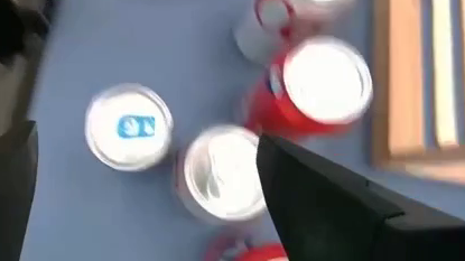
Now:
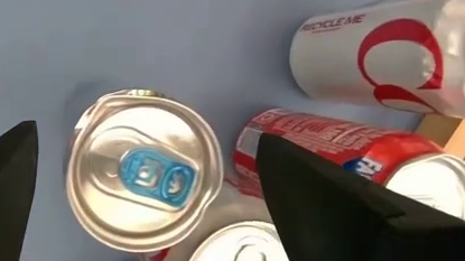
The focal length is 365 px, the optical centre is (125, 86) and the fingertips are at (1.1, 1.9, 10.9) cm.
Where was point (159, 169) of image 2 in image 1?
[137, 123]
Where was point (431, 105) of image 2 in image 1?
[305, 25]
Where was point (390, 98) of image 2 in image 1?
[290, 35]
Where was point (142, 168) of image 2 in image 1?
[131, 124]
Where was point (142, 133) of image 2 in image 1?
[123, 110]
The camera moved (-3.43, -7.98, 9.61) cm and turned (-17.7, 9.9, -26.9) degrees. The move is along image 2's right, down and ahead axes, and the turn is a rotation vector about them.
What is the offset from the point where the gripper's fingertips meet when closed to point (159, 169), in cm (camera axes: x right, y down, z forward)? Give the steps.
Same point in image 1: (137, 123)
Lens distortion: small
Without the rotation = (137, 123) rotated by (17.7, -9.9, 26.9) degrees = (83, -1)
Parallax in y = -1 - 169 = -170 px
Pixels from centre = -1 - 86 = -87 px
Depth = (focal length · move down - pixels from centre · move ahead) / parallax = (365 · (-7.98) - (-87) · 9.61) / (-170) = (-2912.7 - (-836.07)) / (-170) = -2076.63 / (-170) = 12.2 cm
Right of the camera = (x - centre x) · depth / focal length = (159 - 125) · 12.2 / 365 = 1.1 cm
Down from the camera = (y - centre y) · depth / focal length = (169 - 86) · 12.2 / 365 = 2.8 cm
Offset = (right, down, depth) - fingertips = (1.1, 2.8, 12.2) - (1.1, 1.9, 10.9) = (0.0, 0.9, 1.3) cm
Between the fingers? maybe
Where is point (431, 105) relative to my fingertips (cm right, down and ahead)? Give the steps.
Same point in image 1: (305, 25)
Lens distortion: small
Without the rotation = (305, 25) rotated by (17.7, -9.9, 26.9) degrees = (276, -10)
Parallax in x = 276 - 431 = -155 px
Pixels from centre = 276 - 125 = 151 px
Depth = (focal length · move right - pixels from centre · move ahead) / parallax = (365 · (-3.43) - 151 · 9.61) / (-155) = (-1251.95 - 1451.11) / (-155) = -2703.06 / (-155) = 17.4 cm
Right of the camera ≈ 14.8 cm
Down from the camera ≈ 1.0 cm
Offset = (right, down, depth) - fingertips = (14.8, 1.0, 17.4) - (1.1, 1.9, 10.9) = (13.7, -0.9, 6.5) cm
Between the fingers? no
